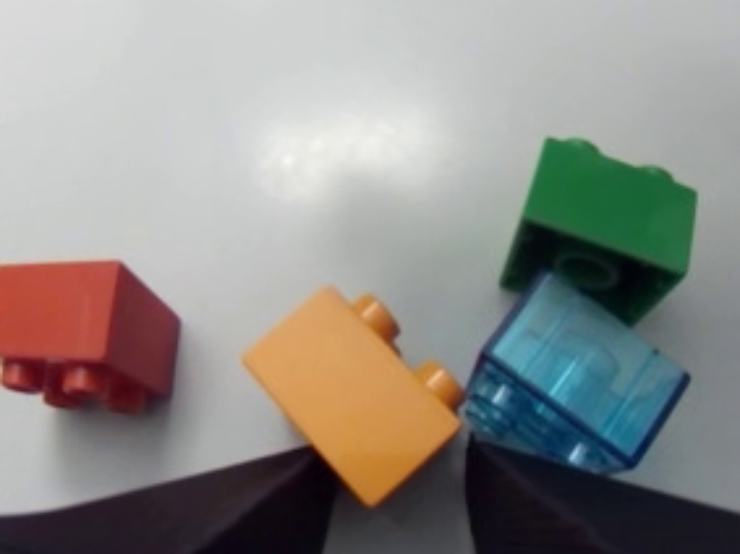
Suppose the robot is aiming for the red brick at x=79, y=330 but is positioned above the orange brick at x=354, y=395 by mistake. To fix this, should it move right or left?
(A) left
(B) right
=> A
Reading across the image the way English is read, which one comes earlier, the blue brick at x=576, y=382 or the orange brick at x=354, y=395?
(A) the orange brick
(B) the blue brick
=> A
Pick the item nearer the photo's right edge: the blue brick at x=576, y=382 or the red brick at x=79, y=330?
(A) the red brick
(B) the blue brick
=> B
